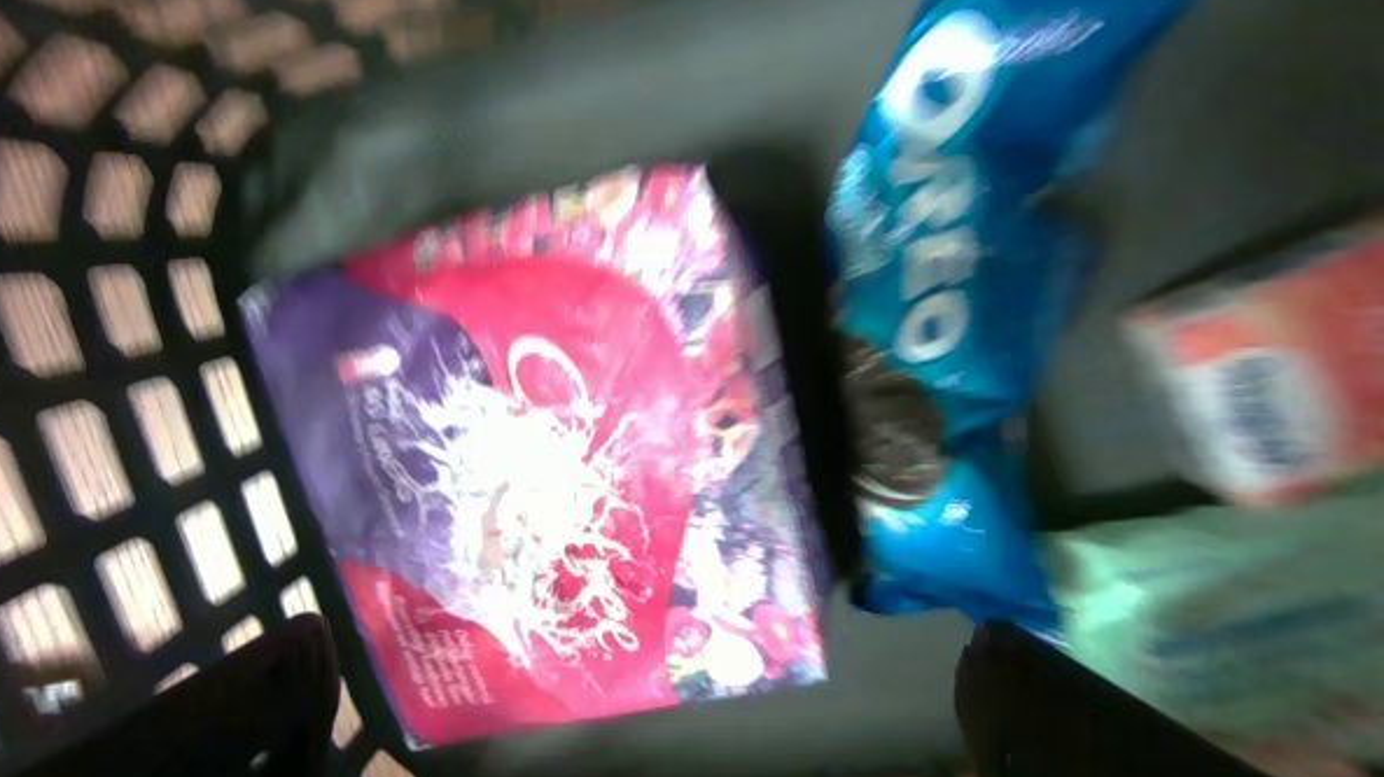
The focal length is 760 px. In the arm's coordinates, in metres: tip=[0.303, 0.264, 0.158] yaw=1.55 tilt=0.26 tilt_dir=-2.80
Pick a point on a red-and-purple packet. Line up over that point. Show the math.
Red-and-purple packet: at (556, 446)
Going straight down, the gripper lands at: (671, 475)
Offset right in the picture ≈ -0.025 m
Offset up in the picture ≈ 0.006 m
Picture right, in the arm's axes = (cos(yaw), sin(yaw)) = (cos(1.55), sin(1.55)) = (0.021, 1.000)
Picture up, in the arm's axes = (-sin(yaw), cos(yaw)) = (-1.000, 0.021)
Move = offset right × picture right + offset up × picture up = -0.025 × (0.021, 1.000) + 0.006 × (-1.000, 0.021) = (-0.007, -0.025) m
New position = tip + move = (0.303, 0.264) + (-0.007, -0.025) = (0.296, 0.239) m
Length of the move = √((-0.007)² + (-0.025)²) = 0.026 m
Lined up before moving (within 0.02 m)? 0.026 ≥ 0.02, so no
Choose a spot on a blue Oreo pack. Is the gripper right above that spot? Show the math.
Blue Oreo pack: at (953, 276)
Going straight down, the gripper lands at: (671, 475)
Offset right in the picture ≈ 0.063 m
Offset up in the picture ≈ 0.044 m
Picture right, in the arm's axes = (cos(yaw), sin(yaw)) = (cos(1.55), sin(1.55)) = (0.021, 1.000)
Picture up, in the arm's axes = (-sin(yaw), cos(yaw)) = (-1.000, 0.021)
Move = offset right × picture right + offset up × picture up = 0.063 × (0.021, 1.000) + 0.044 × (-1.000, 0.021) = (-0.043, 0.064) m
New position = tip + move = (0.303, 0.264) + (-0.043, 0.064) = (0.260, 0.328) m
Length of the move = √((-0.043)² + 0.064²) = 0.077 m
Lined up (within 0.02 m)? 0.077 ≥ 0.02, so no
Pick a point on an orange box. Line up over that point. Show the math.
Orange box: at (1268, 390)
Going straight down, the gripper lands at: (671, 475)
Offset right in the picture ≈ 0.139 m
Offset up in the picture ≈ 0.019 m
Picture right, in the arm's axes = (cos(yaw), sin(yaw)) = (cos(1.55), sin(1.55)) = (0.021, 1.000)
Picture up, in the arm's axes = (-sin(yaw), cos(yaw)) = (-1.000, 0.021)
Move = offset right × picture right + offset up × picture up = 0.139 × (0.021, 1.000) + 0.019 × (-1.000, 0.021) = (-0.016, 0.139) m
New position = tip + move = (0.303, 0.264) + (-0.016, 0.139) = (0.287, 0.403) m
Length of the move = √((-0.016)² + 0.139²) = 0.140 m
Lined up before moving (within 0.02 m)? 0.140 ≥ 0.02, so no
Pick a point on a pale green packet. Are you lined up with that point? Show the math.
Pale green packet: at (1198, 624)
Going straight down, the gripper lands at: (671, 475)
Offset right in the picture ≈ 0.132 m
Offset up in the picture ≈ -0.041 m
Picture right, in the arm's axes = (cos(yaw), sin(yaw)) = (cos(1.55), sin(1.55)) = (0.021, 1.000)
Picture up, in the arm's axes = (-sin(yaw), cos(yaw)) = (-1.000, 0.021)
Move = offset right × picture right + offset up × picture up = 0.132 × (0.021, 1.000) + (-0.041) × (-1.000, 0.021) = (0.044, 0.131) m
New position = tip + move = (0.303, 0.264) + (0.044, 0.131) = (0.347, 0.395) m
Length of the move = √(0.044² + 0.131²) = 0.138 m
Lined up (within 0.02 m)? 0.138 ≥ 0.02, so no
